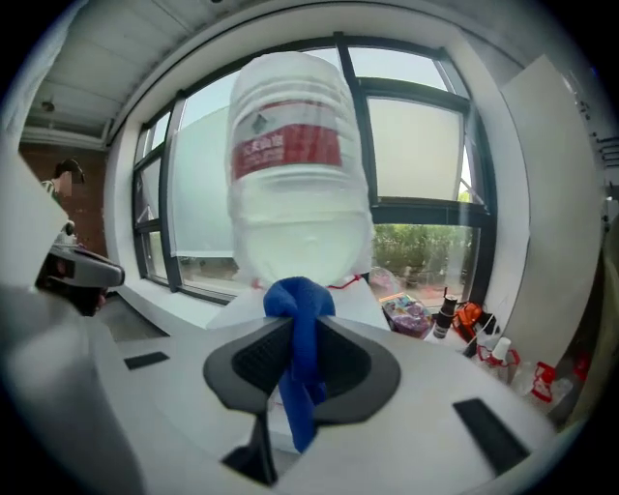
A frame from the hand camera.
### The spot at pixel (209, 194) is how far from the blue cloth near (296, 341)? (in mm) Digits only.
1274

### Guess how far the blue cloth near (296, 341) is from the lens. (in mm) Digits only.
95

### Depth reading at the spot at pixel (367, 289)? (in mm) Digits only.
325

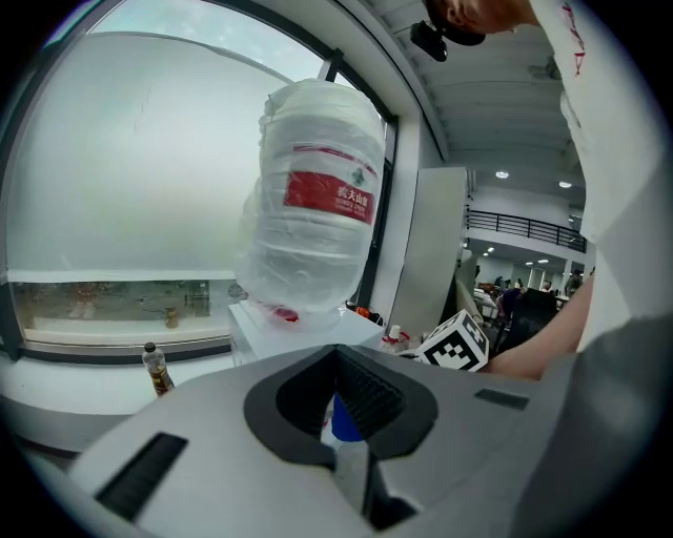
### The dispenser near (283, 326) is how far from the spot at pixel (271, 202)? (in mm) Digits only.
224

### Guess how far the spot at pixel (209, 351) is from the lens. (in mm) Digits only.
628

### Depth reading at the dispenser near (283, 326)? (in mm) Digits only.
289

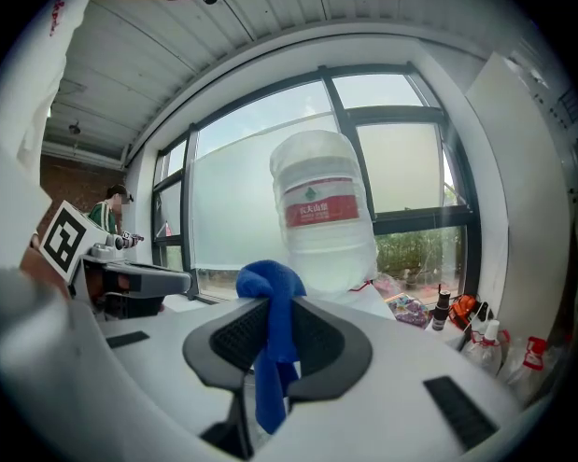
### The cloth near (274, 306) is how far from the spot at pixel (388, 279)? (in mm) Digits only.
1272

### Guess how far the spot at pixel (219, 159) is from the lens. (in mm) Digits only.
1313

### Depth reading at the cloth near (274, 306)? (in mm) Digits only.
99

